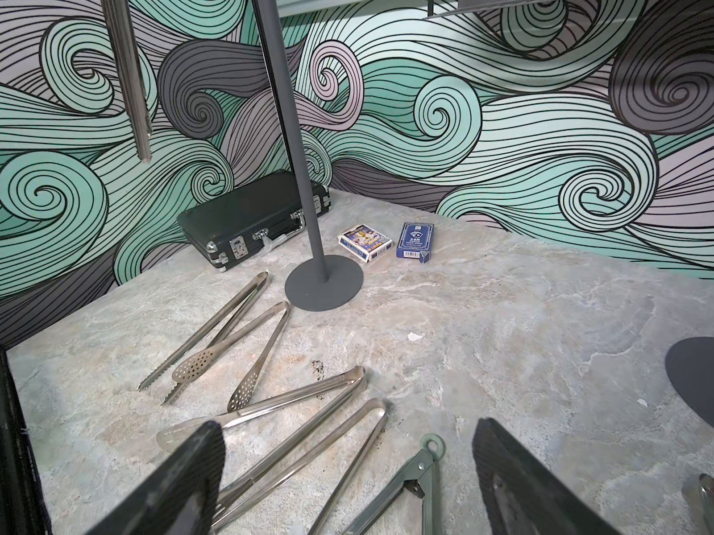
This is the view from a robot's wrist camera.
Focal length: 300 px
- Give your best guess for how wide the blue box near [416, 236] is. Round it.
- The blue box near [416, 236]: about 6 cm.
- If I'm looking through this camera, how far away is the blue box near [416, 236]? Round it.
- The depth is 60 cm.
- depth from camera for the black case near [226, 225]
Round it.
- I'd estimate 63 cm.
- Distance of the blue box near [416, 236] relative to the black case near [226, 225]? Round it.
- Somewhere around 39 cm.
